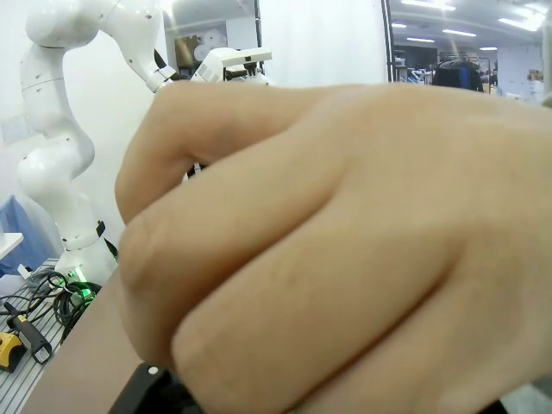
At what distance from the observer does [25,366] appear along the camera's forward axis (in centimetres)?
48.6

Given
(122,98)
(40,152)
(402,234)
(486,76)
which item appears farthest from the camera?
(486,76)

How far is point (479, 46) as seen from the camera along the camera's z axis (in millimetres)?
3764

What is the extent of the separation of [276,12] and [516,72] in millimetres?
5094

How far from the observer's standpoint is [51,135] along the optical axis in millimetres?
594

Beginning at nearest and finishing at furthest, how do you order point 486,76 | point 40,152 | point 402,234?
point 402,234 < point 40,152 < point 486,76

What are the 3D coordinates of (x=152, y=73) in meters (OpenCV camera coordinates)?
(-0.244, -0.302, 0.586)

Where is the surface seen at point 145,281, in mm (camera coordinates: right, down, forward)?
(-23, 12, 56)

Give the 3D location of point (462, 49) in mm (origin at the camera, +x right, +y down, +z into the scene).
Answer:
(3108, -2674, 3829)

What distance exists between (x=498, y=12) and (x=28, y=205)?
690.1 cm

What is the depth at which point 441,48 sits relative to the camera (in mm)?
3874

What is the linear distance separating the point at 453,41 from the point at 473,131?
5445 mm

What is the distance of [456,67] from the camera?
3511mm

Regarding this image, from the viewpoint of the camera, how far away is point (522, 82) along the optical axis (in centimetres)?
399.8

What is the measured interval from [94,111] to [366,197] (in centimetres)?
188.5

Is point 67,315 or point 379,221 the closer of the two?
point 379,221

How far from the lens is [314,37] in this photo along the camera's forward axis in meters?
1.761

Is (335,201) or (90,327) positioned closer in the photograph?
(335,201)

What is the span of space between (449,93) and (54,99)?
0.750 metres

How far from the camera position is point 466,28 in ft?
11.921

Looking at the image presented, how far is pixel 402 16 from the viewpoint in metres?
3.669

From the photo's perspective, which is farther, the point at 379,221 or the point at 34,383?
the point at 34,383

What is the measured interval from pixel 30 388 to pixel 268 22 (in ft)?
7.124
